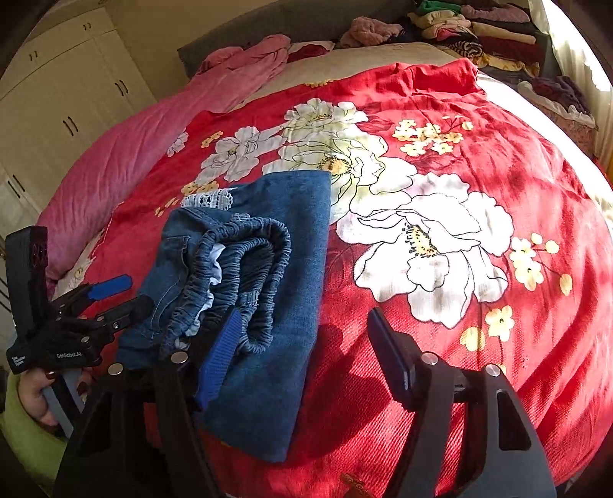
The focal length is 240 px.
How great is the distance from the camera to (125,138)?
1.523 feet

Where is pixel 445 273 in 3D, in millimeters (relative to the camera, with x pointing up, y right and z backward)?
(-15, 95, -137)

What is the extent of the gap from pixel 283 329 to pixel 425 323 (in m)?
0.090

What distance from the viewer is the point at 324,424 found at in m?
0.109

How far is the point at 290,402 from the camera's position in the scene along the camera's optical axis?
11.9cm

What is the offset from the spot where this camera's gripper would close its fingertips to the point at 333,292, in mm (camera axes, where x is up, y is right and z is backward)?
(8, 20, -33)

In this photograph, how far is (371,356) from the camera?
0.124 m

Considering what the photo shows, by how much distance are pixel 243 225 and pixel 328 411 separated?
0.409ft

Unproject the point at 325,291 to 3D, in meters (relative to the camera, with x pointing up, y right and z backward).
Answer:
(-0.028, 0.015, -0.164)

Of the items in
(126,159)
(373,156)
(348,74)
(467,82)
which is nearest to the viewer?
(373,156)

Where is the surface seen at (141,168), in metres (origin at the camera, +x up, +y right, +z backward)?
(0.231, -0.451, -0.510)

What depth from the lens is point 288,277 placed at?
0.525 ft

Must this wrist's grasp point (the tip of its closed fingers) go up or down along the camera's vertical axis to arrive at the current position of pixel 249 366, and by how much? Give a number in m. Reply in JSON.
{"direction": "down", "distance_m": 0.039}

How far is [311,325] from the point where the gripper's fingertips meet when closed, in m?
0.020

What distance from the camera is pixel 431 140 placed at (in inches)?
9.16

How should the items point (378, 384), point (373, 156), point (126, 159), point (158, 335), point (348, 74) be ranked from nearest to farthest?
point (378, 384), point (158, 335), point (373, 156), point (126, 159), point (348, 74)

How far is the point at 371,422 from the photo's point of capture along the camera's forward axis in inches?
4.01

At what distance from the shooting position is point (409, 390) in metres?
0.063

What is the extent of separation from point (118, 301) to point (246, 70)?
41.82 inches

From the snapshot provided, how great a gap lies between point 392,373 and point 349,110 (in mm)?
375

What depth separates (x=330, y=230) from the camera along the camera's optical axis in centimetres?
18.8

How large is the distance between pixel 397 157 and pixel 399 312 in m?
0.176

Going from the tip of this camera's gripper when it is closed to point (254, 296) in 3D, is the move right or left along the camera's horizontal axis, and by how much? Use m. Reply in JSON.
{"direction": "left", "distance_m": 0.030}

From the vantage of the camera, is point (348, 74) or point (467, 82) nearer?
point (467, 82)

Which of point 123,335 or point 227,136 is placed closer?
point 123,335

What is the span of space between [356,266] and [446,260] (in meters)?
0.066

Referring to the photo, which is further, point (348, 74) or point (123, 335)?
point (348, 74)
